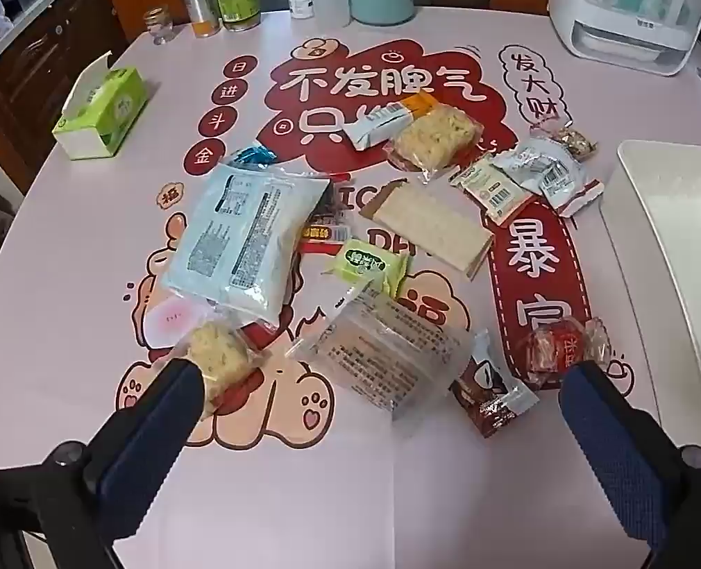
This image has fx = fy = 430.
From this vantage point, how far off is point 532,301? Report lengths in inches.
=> 14.5 inches.
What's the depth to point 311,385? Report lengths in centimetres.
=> 35.1 centimetres, roughly.
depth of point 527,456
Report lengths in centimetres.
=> About 30.6 centimetres from the camera.
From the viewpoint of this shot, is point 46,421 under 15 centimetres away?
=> No
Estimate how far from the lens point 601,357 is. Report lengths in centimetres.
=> 32.6 centimetres from the camera.
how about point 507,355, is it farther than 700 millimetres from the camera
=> No
